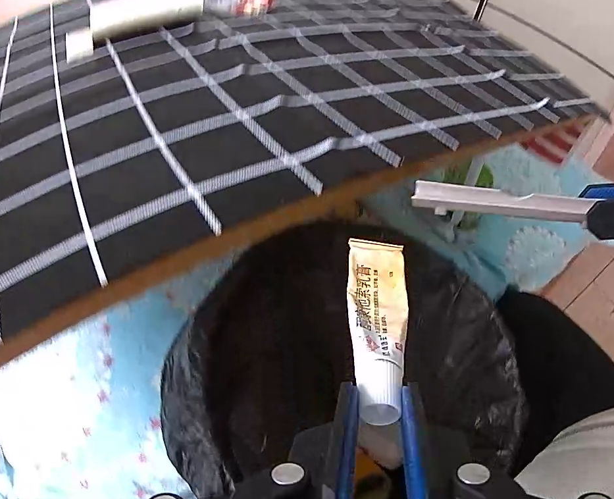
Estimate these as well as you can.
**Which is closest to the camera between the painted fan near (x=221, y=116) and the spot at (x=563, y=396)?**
I can't find the painted fan in this picture.

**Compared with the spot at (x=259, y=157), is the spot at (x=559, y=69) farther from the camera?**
yes

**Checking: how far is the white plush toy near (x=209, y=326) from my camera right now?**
This photo doesn't show any white plush toy.

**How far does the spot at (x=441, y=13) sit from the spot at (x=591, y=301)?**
That's roughly 1150 mm.

